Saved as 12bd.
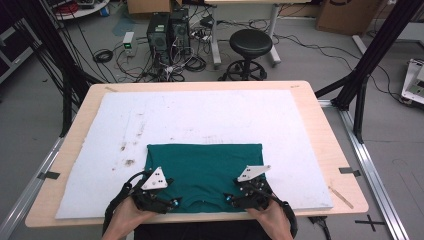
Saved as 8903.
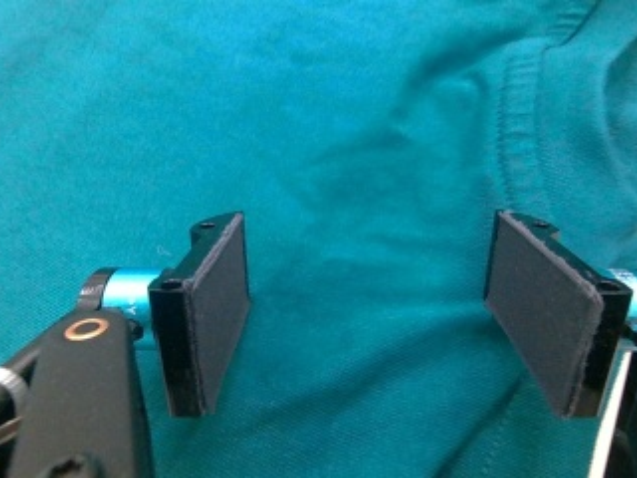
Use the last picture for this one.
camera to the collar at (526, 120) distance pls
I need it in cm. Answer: 11.7 cm
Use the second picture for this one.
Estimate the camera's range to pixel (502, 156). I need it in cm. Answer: 11.4 cm
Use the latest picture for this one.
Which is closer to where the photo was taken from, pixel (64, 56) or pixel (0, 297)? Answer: pixel (0, 297)
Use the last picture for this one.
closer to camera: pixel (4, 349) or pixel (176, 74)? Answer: pixel (4, 349)
